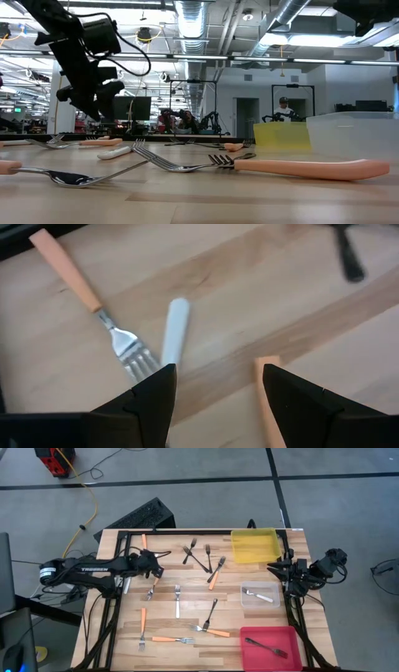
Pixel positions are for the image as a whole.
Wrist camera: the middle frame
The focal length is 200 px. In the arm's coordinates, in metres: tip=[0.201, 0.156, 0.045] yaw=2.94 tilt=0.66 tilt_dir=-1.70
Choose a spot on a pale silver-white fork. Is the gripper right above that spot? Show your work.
Pale silver-white fork: pixel (173, 336)
Spot straight below the gripper: (218, 382)
Gap right in the picture ≈ -0.038 m
Gap up in the picture ≈ 0.039 m
Picture right, in the arm's axes = (cos(yaw), sin(yaw)) = (cos(2.94), sin(2.94)) = (-0.980, 0.200)
Picture up, in the arm's axes = (-sin(yaw), cos(yaw)) = (-0.200, -0.980)
Move = gap right × picture right + gap up × picture up = -0.038 × (-0.980, 0.200) + 0.039 × (-0.200, -0.980) = (0.029, -0.046) m
Target = tip + move = (0.201, 0.156) + (0.029, -0.046) = (0.230, 0.110) m
Distance to move = √(0.029² + (-0.046)²) = 0.054 m
Lined up (within 0.02 m)? 0.054 ≥ 0.02, so no
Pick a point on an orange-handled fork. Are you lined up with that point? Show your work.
Orange-handled fork: pixel (93, 302)
Spot straight below the gripper: (218, 382)
Gap right in the picture ≈ -0.112 m
Gap up in the picture ≈ 0.072 m
Picture right, in the arm's axes = (cos(yaw), sin(yaw)) = (cos(2.94), sin(2.94)) = (-0.980, 0.200)
Picture up, in the arm's axes = (-sin(yaw), cos(yaw)) = (-0.200, -0.980)
Move = gap right × picture right + gap up × picture up = -0.112 × (-0.980, 0.200) + 0.072 × (-0.200, -0.980) = (0.095, -0.093) m
Target = tip + move = (0.201, 0.156) + (0.095, -0.093) = (0.296, 0.063) m
Distance to move = √(0.095² + (-0.093)²) = 0.133 m
Lined up (within 0.02 m)? 0.133 ≥ 0.02, so no
